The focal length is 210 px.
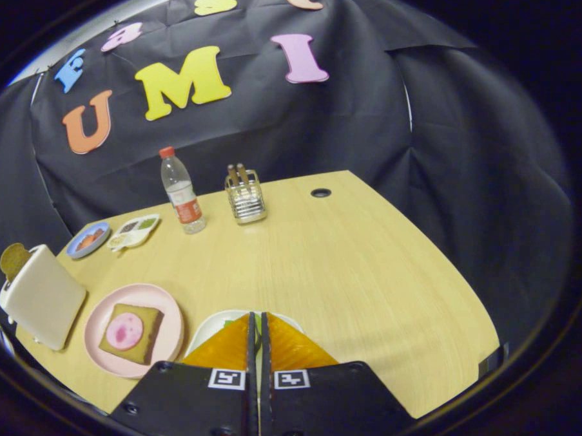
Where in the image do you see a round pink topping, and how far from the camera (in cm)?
(125,330), 16.8 cm

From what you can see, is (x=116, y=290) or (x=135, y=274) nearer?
(x=116, y=290)

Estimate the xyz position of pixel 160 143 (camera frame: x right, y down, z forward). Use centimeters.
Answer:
(-49.2, -34.3, 63.9)

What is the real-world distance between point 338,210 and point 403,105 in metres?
0.67

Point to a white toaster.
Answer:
[42, 301]

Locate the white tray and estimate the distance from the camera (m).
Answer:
[217, 322], 0.235 m

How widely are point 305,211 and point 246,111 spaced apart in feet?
1.62

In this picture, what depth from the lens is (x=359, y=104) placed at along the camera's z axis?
0.67 meters

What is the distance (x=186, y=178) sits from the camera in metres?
0.41

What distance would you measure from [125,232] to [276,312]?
1.740 ft

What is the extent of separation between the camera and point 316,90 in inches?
25.05

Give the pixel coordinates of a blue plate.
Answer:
[87,239]

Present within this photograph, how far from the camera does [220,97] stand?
60.4 cm

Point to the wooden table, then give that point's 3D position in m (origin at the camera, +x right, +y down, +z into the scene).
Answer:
(352, 272), at (0.096, 0.094, 0.302)

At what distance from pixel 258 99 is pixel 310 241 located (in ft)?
2.02

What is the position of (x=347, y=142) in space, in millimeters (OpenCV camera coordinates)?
(231, -346, 762)

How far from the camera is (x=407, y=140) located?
0.73m

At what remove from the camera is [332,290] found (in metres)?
0.28

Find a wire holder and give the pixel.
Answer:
(245, 195)

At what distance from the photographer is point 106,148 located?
22.28 inches

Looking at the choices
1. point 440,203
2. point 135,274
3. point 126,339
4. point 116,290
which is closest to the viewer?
point 126,339

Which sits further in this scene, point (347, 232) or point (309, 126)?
point (309, 126)

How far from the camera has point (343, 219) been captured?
43.8 centimetres
